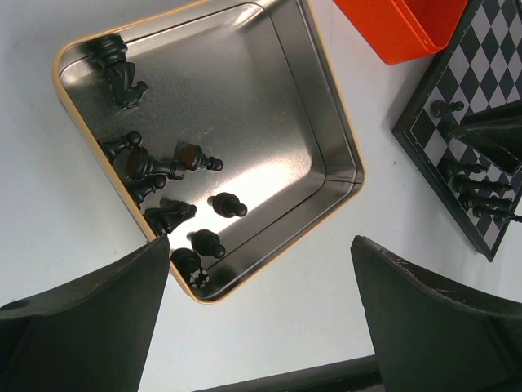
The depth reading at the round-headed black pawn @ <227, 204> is 261 millimetres.
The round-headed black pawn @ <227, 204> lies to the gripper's left.
